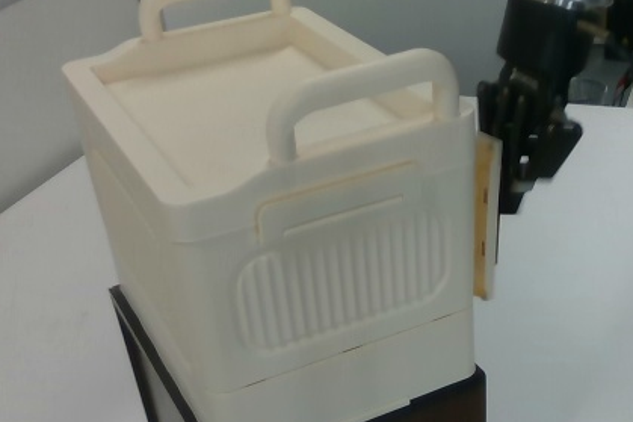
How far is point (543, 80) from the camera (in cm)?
73.7
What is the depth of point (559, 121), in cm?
73.0
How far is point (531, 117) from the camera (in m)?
0.753
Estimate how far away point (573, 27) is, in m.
0.723
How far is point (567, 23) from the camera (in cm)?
70.9
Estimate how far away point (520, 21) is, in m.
0.720
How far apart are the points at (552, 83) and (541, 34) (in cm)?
3.9
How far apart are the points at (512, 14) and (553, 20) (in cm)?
3.7
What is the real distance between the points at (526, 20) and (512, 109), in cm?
8.0
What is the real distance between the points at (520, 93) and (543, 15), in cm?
6.5
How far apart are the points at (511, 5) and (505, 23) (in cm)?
1.5
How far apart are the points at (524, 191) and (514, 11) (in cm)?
14.7
